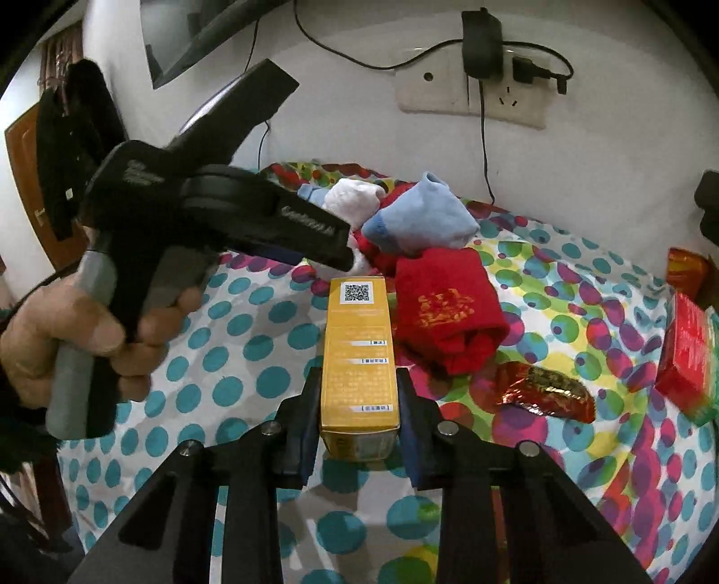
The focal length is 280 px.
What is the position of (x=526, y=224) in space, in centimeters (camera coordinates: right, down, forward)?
(18.7, -8.8, 25.7)

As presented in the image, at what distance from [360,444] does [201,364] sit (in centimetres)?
15.2

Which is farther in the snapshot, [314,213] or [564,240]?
[564,240]

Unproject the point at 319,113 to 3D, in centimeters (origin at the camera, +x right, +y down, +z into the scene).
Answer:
(-5.8, -27.8, 33.2)

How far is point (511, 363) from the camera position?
0.471 ft

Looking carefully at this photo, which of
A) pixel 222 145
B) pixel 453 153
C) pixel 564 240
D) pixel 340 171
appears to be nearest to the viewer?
pixel 222 145

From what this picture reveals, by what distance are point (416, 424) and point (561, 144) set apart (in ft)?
0.967

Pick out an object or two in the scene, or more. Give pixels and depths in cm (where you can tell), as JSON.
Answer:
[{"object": "wall socket", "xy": [472, 90], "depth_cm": 20.3}, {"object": "red packet", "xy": [688, 351]}, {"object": "foil wrapper", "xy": [544, 391], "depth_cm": 11.9}, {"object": "dotted tablecloth", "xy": [252, 360], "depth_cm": 18.6}, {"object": "red sock", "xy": [445, 319], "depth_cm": 13.7}, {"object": "yellow box", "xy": [360, 342], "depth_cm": 11.1}]

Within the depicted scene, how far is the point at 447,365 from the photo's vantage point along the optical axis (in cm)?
14.2

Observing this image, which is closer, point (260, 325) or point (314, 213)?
point (314, 213)

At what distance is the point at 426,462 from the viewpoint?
0.066 metres

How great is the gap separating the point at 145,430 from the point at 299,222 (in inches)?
7.46

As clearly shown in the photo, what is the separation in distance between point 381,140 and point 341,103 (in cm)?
8.1

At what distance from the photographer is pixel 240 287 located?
0.249m

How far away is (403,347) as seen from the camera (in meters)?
0.177

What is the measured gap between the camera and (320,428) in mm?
90

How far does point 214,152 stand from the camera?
90 millimetres

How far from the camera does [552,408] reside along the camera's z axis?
11.9cm
